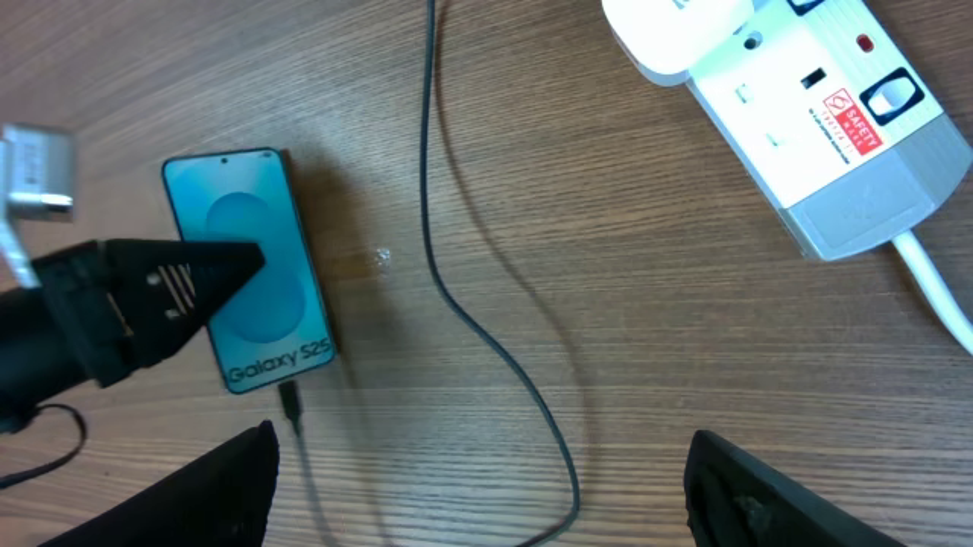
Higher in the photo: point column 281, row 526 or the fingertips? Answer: the fingertips
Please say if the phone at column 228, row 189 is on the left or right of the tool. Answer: left
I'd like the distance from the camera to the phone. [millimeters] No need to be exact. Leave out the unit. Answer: 301
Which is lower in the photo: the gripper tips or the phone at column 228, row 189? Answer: the gripper tips
